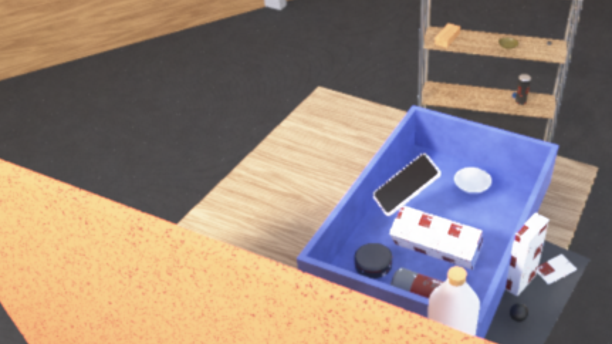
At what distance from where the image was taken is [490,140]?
5.370 ft

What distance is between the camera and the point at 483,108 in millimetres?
2845

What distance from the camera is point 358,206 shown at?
1.54 m

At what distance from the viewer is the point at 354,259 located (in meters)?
1.45

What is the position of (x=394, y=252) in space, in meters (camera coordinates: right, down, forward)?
(0.205, 0.185, 1.489)

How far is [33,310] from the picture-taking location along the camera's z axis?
4.014 feet

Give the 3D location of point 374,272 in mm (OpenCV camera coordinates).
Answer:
(151, 219, 1415)

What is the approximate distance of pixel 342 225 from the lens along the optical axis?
1482 millimetres

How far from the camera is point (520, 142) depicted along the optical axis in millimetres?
1592

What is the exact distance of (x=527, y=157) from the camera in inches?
63.20

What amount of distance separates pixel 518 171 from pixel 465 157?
0.15 m

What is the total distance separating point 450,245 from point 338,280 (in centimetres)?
26.6

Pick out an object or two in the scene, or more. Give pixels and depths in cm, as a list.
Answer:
- can [372, 260]: 142.9 cm
- box [526, 253]: 126.6 cm
- phone [406, 184]: 147.8 cm
